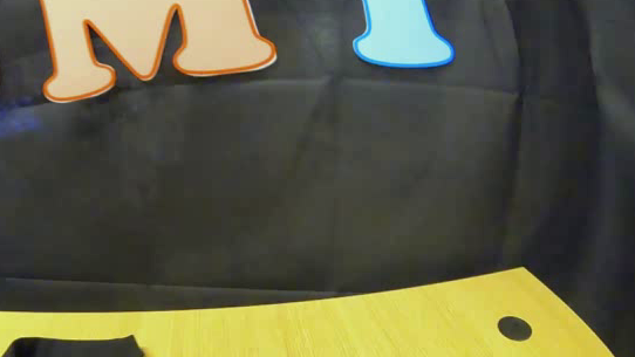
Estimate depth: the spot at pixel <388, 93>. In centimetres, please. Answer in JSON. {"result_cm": 57.6}
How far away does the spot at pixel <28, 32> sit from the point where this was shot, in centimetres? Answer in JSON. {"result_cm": 46.2}
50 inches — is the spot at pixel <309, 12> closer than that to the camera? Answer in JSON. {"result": true}
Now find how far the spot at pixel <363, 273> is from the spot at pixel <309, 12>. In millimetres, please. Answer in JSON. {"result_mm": 462}
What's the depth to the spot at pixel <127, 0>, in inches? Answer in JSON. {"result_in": 18.9}
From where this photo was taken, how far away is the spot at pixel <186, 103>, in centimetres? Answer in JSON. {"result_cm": 54.1}
